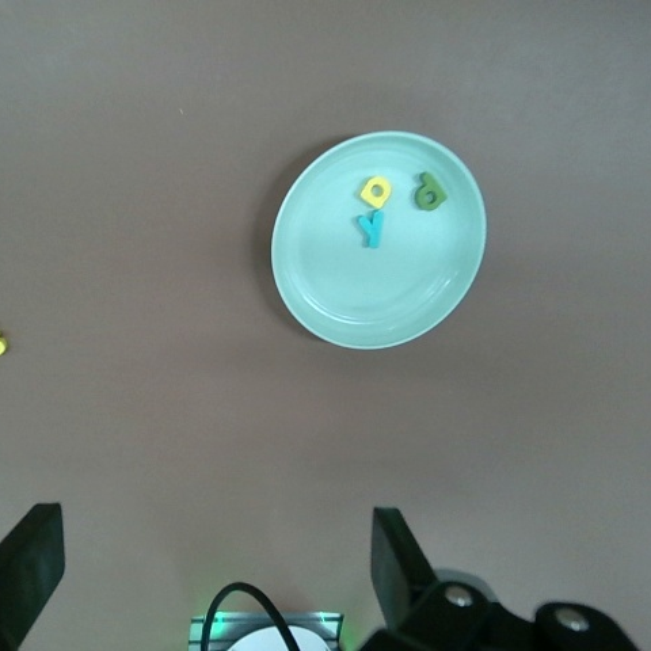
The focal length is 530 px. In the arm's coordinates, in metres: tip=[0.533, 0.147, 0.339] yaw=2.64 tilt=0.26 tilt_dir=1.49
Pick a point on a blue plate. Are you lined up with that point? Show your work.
Blue plate: pixel (364, 297)
Going straight down, the gripper lands at: (200, 265)
Error right in the image ≈ 0.157 m
Error up in the image ≈ -0.037 m
Image right, in the arm's axes = (cos(yaw), sin(yaw)) = (cos(2.64), sin(2.64)) = (-0.877, 0.481)
Image up, in the arm's axes = (-sin(yaw), cos(yaw)) = (-0.481, -0.877)
Move = error right * image right + error up * image up = 0.157 * (-0.877, 0.481) + (-0.037) * (-0.481, -0.877) = (-0.120, 0.108) m
Target = tip + move = (0.533, 0.147) + (-0.120, 0.108) = (0.413, 0.255) m
Distance to move = sqrt((-0.120)^2 + 0.108^2) = 0.161 m
Lined up (within 0.02 m)? 0.161 >= 0.02, so no
